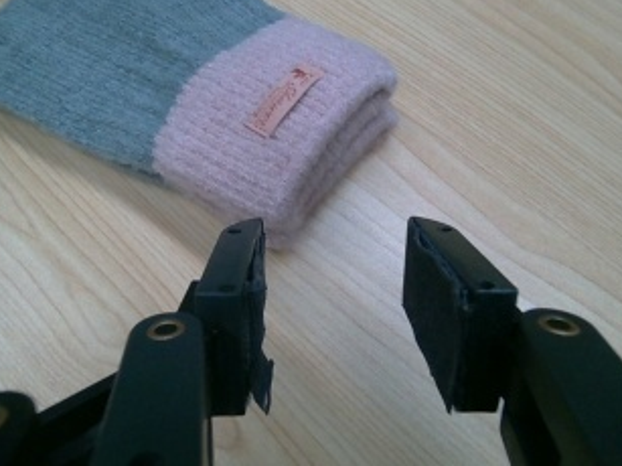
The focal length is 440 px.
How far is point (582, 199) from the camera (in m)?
0.184
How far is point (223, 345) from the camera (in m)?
0.072
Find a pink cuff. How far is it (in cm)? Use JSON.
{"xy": [260, 177], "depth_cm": 13.5}
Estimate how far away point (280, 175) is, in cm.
13.4
